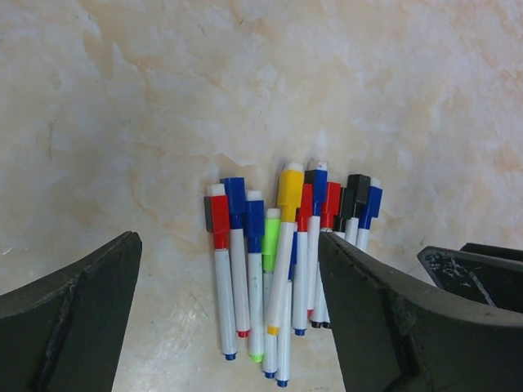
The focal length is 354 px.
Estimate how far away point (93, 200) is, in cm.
19.9
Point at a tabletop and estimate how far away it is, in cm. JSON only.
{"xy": [39, 122], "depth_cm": 18.9}
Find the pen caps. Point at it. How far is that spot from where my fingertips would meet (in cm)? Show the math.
Where the fingertips would meet: at (228, 242), depth: about 14.9 cm
Pen caps: at (290, 194), depth: about 23.1 cm
Forward = object depth - fingertip depth = 23.1 - 14.9 = 8.2 cm
Right of the fingertips: about 4.1 cm
Down from the fingertips: about -2.0 cm
Straight-line distance = sqrt(forward^2 + right^2 + down^2) = sqrt(8.2^2 + 4.1^2 + (-2.0)^2) = 9.4 cm
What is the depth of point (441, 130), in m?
0.324
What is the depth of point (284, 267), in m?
0.226
